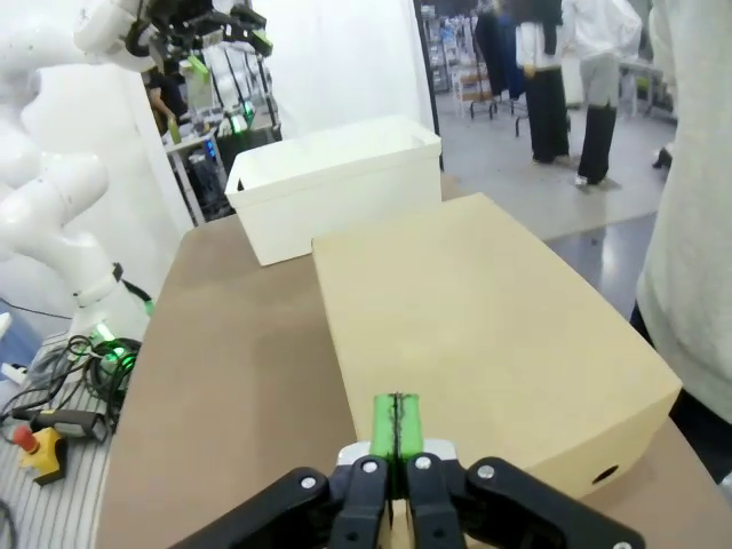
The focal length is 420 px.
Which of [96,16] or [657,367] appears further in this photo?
[96,16]

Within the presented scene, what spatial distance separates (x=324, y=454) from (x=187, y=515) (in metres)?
0.14

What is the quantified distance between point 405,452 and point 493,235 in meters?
0.29

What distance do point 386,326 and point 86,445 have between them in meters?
0.54

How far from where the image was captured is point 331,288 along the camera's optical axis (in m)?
0.35

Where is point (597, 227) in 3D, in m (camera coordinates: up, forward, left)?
(0.339, 2.018, -1.349)

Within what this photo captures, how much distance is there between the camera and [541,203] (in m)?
2.38

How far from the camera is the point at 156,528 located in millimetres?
316

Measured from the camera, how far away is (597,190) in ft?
7.62

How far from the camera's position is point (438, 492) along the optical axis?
0.09 meters

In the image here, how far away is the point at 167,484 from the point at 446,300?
321mm

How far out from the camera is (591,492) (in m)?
0.25

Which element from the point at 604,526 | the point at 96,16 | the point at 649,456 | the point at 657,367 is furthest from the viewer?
the point at 96,16

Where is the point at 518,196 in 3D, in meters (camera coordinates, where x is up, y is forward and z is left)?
(0.596, 2.511, -1.068)

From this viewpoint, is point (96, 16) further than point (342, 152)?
No

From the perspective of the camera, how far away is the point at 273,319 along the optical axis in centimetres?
53.2

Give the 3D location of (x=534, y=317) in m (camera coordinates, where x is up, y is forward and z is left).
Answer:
(-0.020, 0.264, -0.123)

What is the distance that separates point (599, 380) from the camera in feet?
0.68

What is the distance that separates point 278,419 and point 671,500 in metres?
0.36

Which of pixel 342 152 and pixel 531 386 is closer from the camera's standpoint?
pixel 531 386

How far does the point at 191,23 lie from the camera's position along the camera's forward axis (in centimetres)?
40.9

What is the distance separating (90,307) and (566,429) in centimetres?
83.4

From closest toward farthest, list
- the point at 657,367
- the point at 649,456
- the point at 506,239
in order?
1. the point at 657,367
2. the point at 649,456
3. the point at 506,239
